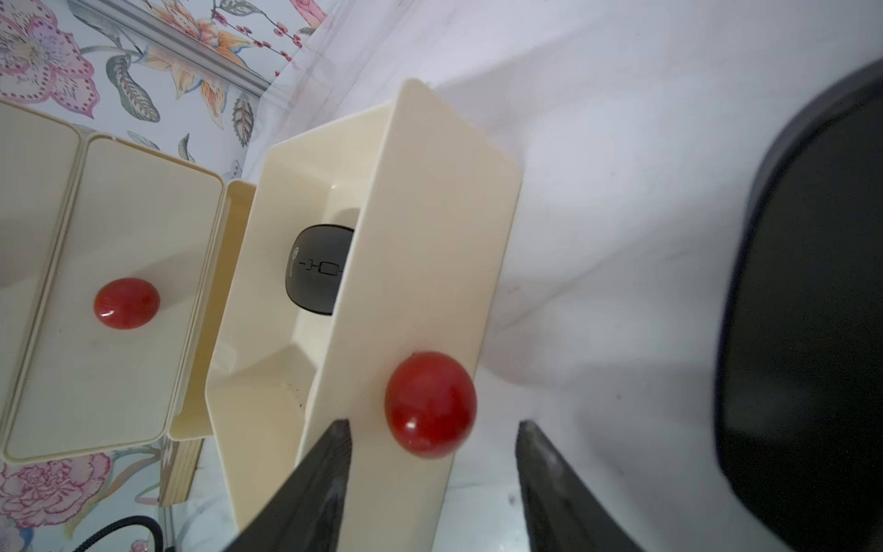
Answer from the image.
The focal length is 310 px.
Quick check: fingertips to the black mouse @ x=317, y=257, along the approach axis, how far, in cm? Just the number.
11.3

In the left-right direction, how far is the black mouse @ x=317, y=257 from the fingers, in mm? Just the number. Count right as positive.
-73

